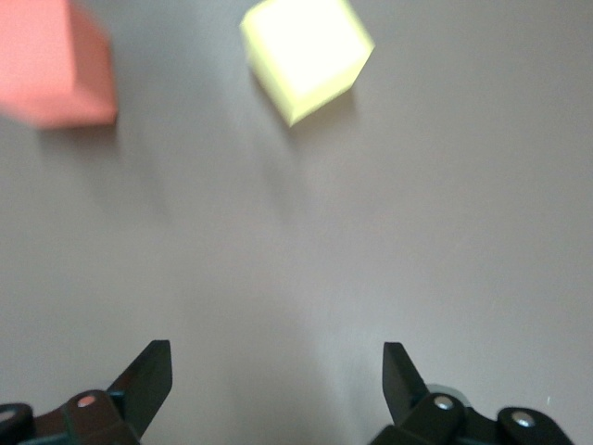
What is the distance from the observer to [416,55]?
0.292 m

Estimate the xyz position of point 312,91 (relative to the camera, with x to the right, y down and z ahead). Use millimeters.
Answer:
(9, -91, 240)

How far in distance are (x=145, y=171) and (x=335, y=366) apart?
0.223 meters

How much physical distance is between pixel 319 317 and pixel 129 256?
16.2 centimetres

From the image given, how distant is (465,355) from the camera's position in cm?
30.8

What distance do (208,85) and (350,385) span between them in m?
0.273

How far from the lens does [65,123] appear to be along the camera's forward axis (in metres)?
0.279

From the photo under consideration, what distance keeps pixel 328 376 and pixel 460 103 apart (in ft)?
0.832

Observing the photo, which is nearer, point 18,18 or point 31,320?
point 18,18

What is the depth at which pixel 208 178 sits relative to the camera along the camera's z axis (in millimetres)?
287

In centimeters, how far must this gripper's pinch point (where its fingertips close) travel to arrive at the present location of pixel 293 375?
14.9

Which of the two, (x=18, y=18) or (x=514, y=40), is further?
(x=514, y=40)

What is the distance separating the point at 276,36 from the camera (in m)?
0.225

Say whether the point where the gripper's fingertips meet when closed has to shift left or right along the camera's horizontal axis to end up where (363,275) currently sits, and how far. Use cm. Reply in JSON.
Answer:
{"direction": "right", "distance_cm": 6.4}

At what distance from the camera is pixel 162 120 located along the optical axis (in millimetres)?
283

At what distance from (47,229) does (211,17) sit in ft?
0.696

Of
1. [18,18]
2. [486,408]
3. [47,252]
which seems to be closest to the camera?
[18,18]

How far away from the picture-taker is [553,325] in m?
0.312

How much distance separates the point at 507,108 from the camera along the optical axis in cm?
29.9

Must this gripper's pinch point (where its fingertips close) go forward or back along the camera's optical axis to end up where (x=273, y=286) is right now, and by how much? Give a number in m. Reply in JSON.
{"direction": "forward", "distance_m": 0.131}

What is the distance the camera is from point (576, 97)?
0.303m

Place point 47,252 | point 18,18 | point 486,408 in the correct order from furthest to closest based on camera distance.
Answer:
point 486,408 → point 47,252 → point 18,18

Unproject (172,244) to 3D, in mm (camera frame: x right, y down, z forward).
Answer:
(-102, 14, 288)

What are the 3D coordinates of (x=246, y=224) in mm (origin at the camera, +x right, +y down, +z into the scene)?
(-43, -1, 291)

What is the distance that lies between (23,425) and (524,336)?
0.348 metres

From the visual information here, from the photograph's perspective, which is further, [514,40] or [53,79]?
[514,40]

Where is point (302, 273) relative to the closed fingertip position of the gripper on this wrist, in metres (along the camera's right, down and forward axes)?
(0.013, -0.024, 0.131)
